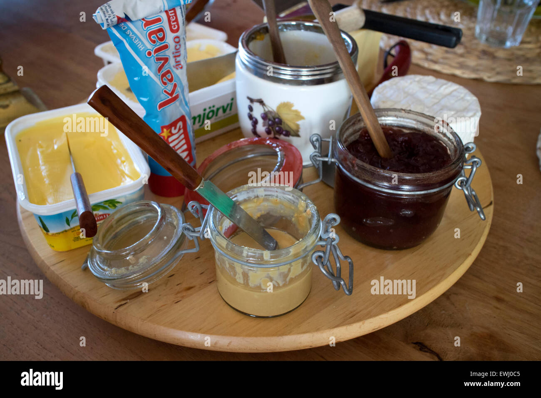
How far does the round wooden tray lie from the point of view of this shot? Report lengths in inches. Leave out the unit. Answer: 20.9
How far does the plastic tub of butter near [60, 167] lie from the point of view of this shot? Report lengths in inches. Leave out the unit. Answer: 24.4
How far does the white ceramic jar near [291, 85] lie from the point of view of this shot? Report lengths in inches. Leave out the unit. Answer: 24.5
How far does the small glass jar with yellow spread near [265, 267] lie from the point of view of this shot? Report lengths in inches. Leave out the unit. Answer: 20.1
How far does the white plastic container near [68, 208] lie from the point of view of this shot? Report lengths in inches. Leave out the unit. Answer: 22.2
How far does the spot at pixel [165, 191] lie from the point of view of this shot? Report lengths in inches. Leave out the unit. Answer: 25.2
